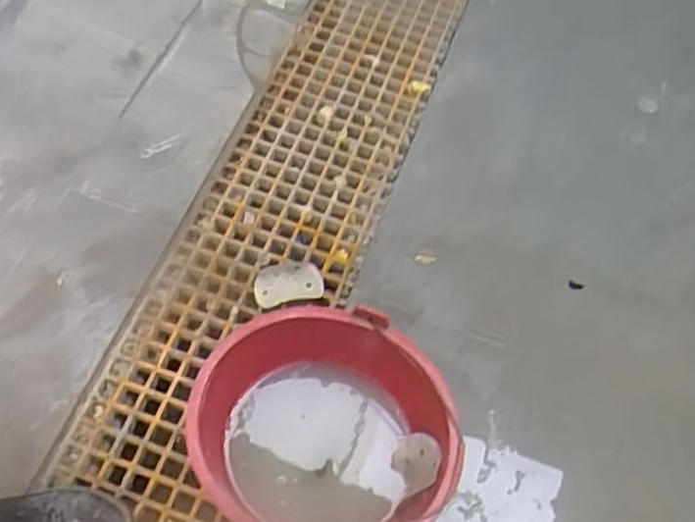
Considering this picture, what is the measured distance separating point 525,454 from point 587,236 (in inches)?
16.99

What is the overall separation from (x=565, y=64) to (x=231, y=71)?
2.360 ft

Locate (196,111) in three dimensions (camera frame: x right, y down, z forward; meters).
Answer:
(-0.302, -0.299, 1.336)

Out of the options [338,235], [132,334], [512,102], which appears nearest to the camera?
[132,334]

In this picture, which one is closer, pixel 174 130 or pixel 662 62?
pixel 174 130

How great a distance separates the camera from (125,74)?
1388 millimetres

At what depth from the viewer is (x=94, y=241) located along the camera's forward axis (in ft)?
3.94

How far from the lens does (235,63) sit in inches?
55.28

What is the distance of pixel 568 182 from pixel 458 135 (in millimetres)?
234

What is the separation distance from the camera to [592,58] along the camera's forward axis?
1.46 meters

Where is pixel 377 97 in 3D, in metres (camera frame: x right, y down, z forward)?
(0.063, -0.339, 1.387)

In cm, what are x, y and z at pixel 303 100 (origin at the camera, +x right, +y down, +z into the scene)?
(-9.0, -32.7, 136.3)

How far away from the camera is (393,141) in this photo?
52.83 inches

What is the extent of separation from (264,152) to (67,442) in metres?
0.63

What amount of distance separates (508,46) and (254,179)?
0.63m

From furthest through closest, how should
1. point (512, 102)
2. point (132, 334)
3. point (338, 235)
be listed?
1. point (512, 102)
2. point (338, 235)
3. point (132, 334)

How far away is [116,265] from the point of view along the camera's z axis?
1183 mm

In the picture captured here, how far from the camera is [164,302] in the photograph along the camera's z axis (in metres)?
1.17

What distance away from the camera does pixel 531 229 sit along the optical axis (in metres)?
1.26

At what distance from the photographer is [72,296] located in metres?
1.16

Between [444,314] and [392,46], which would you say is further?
[392,46]

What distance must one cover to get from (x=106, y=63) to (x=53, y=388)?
0.70 metres

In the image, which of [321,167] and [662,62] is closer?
[321,167]
